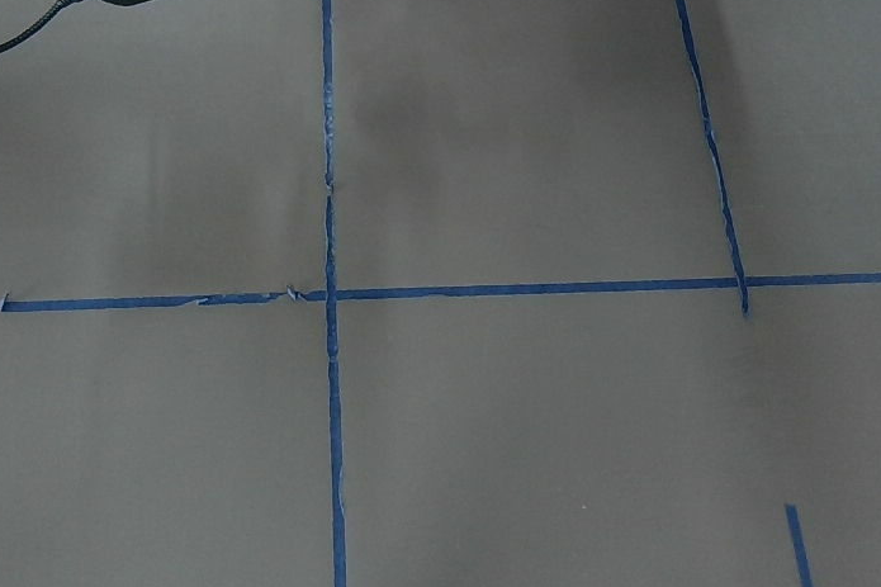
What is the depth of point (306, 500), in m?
0.760
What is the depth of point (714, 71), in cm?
96.0
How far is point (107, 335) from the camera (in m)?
0.812
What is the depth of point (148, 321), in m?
0.817
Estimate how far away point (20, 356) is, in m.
0.799
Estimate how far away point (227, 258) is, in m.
0.850
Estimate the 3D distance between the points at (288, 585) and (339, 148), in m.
0.410
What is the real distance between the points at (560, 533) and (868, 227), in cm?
44.7
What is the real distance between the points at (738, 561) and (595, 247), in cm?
30.2
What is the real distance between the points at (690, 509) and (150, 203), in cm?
57.7
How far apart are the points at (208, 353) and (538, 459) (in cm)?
31.5
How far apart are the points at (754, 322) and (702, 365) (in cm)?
7.3
